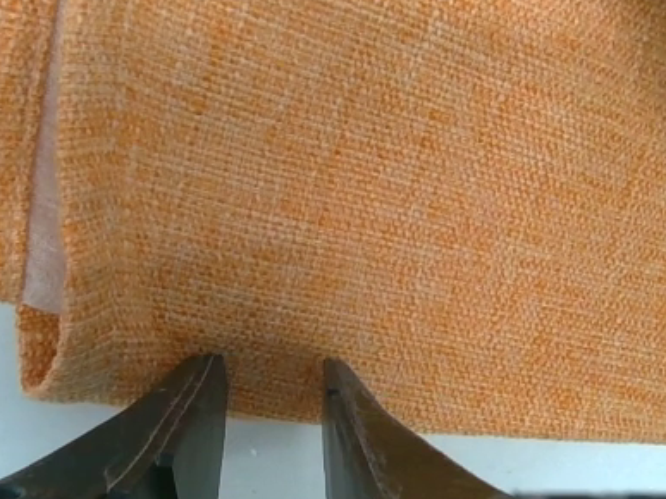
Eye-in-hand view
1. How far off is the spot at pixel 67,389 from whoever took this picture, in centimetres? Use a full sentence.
The spot at pixel 67,389 sits 13.5 cm from the camera.
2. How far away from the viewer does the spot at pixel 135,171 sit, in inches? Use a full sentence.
The z-distance from the camera to the spot at pixel 135,171 is 5.2 in.
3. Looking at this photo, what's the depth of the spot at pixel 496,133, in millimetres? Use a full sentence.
The estimated depth of the spot at pixel 496,133 from the camera is 159 mm.
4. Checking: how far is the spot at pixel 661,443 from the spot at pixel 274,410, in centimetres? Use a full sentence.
The vector from the spot at pixel 661,443 to the spot at pixel 274,410 has a length of 11.8 cm.
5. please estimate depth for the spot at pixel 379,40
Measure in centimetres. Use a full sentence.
The estimated depth of the spot at pixel 379,40 from the camera is 14.4 cm.
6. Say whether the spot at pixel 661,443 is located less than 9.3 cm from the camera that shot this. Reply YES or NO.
NO
